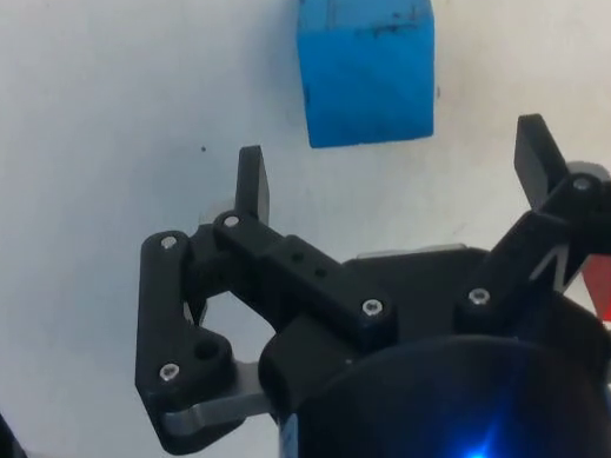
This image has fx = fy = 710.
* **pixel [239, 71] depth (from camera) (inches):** 12.6
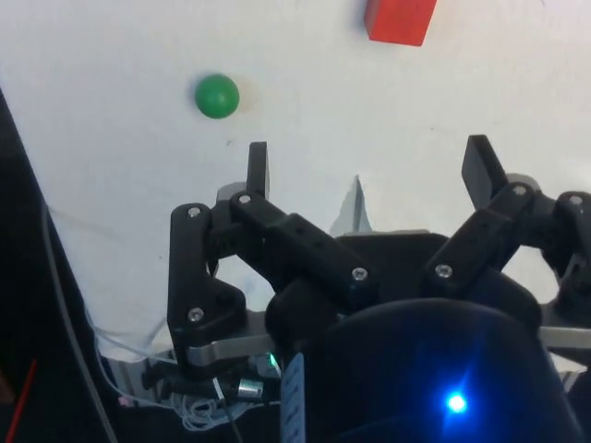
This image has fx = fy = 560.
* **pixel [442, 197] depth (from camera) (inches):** 27.4
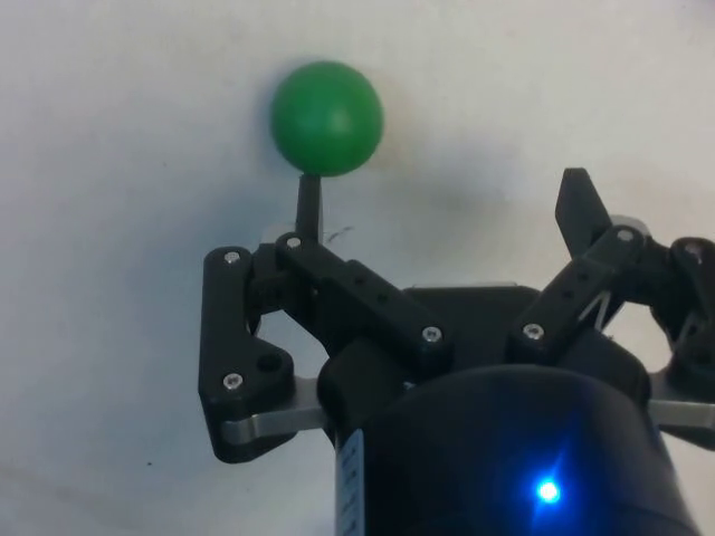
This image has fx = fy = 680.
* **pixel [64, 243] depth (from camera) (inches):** 13.0
